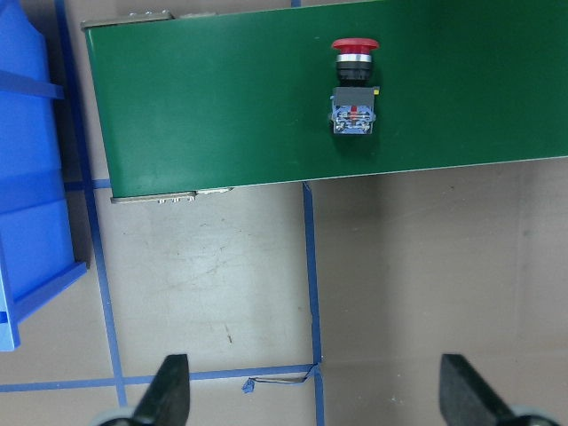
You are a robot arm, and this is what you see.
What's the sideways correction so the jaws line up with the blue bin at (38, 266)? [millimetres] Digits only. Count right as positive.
-250
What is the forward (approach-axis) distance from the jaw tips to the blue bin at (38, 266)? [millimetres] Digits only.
229
